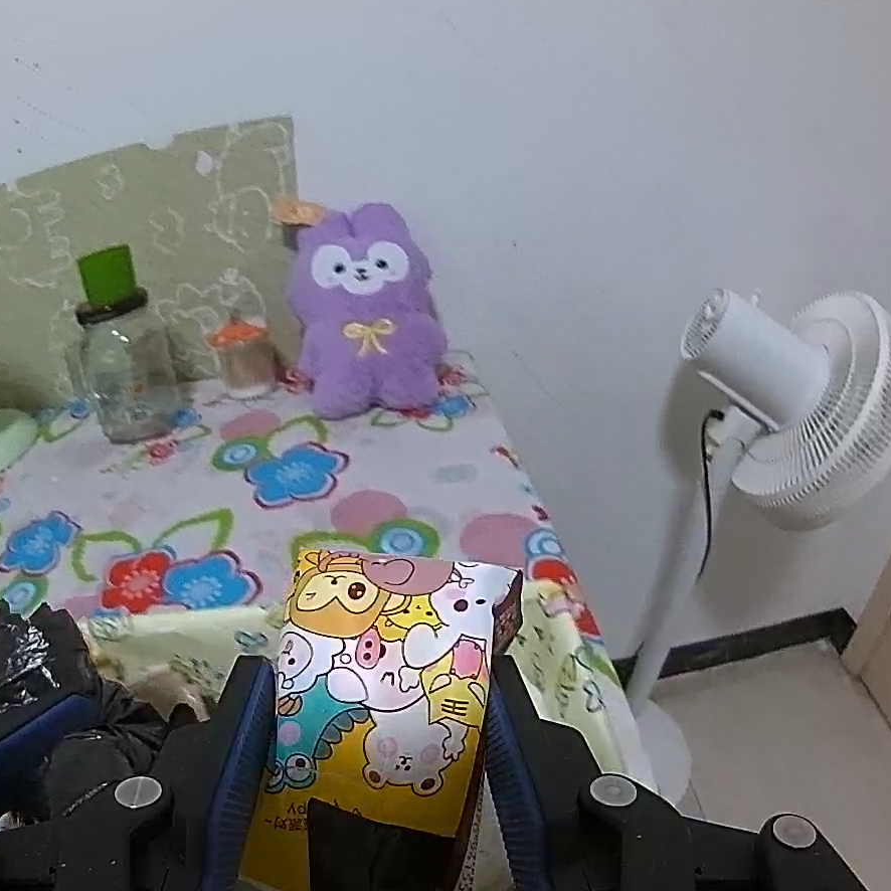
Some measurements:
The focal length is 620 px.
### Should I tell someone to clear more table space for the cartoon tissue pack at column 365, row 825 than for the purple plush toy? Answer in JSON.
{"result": "no"}

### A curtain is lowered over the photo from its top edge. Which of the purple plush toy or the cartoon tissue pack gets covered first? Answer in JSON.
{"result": "the purple plush toy"}

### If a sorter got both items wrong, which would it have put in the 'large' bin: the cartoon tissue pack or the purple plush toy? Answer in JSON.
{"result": "the cartoon tissue pack"}

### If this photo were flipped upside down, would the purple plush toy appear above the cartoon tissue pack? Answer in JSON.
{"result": "no"}

